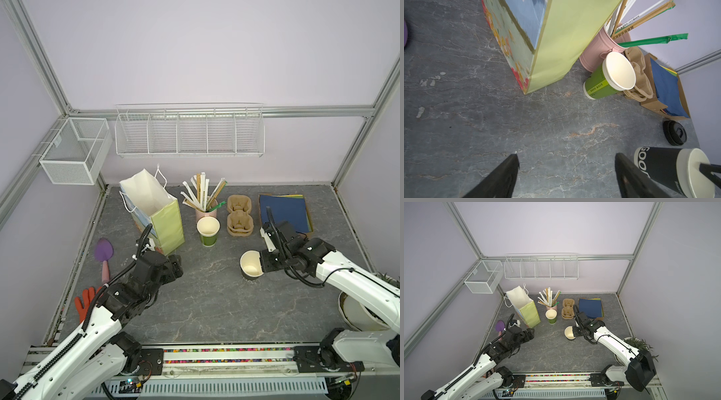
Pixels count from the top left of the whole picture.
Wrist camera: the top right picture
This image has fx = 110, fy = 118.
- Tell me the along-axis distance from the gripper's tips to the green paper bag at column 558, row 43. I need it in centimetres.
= 9.4
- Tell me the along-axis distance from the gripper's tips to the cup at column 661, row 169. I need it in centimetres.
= 8.1
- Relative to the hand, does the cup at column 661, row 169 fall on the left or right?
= right
